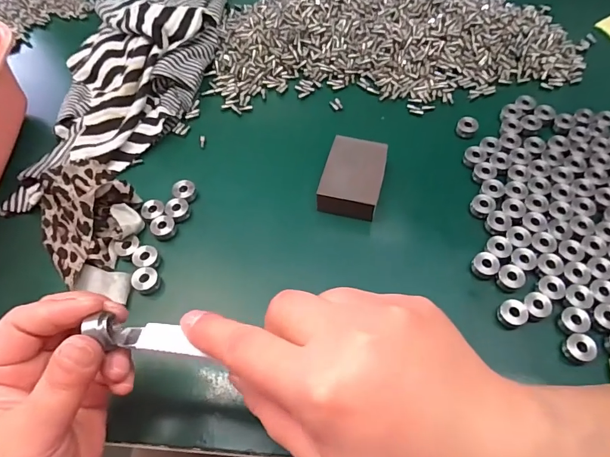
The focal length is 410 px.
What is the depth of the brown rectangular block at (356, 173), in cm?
36.1
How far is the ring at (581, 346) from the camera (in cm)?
28.8
